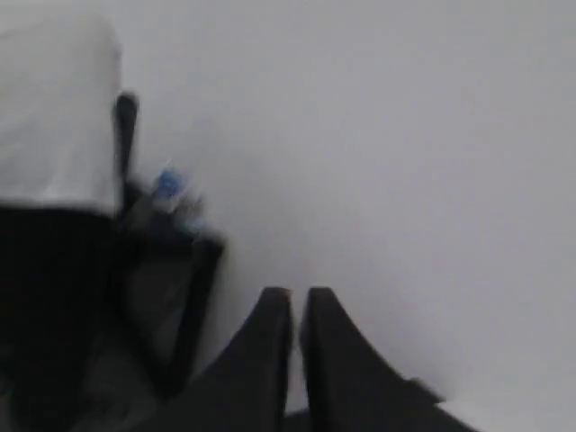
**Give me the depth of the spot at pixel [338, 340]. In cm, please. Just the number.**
9.1

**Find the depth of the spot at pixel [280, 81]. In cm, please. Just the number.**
42.4

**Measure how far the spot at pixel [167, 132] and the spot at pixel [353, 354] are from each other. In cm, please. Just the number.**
46.4

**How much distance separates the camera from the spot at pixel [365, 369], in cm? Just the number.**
8.1

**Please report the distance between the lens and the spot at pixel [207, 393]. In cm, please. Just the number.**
7.0

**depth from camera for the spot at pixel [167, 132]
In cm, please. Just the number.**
51.2

